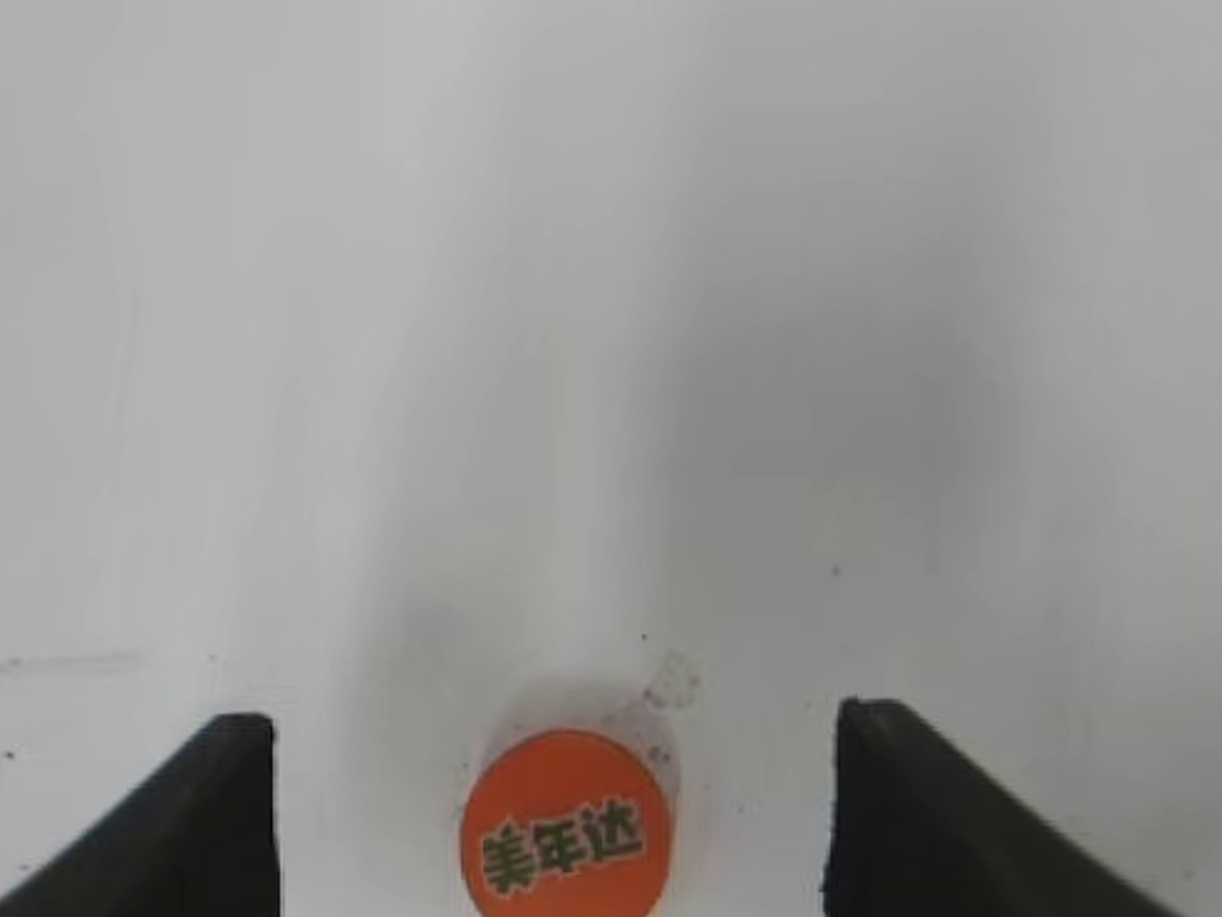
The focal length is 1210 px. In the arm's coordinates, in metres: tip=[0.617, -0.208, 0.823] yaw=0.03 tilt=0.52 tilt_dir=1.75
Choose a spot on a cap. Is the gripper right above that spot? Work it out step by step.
Cap: at (558, 843)
Going straight down, the gripper lands at: (574, 772)
Gap right in the picture ≈ -0.002 m
Gap up in the picture ≈ -0.009 m
Picture right, in the arm's axes = (cos(yaw), sin(yaw)) = (cos(0.03), sin(0.03)) = (1.000, 0.030)
Picture up, in the arm's axes = (-sin(yaw), cos(yaw)) = (-0.030, 1.000)
Move = gap right · picture right + gap up · picture up = -0.002 · (1.000, 0.030) + (-0.009) · (-0.030, 1.000) = (-0.002, -0.009) m
Target = tip + move = (0.617, -0.208) + (-0.002, -0.009) = (0.615, -0.217) m
Distance to move = √((-0.002)² + (-0.009)²) = 0.009 m
Lined up (within 0.02 m)? 0.009 < 0.02, so yes
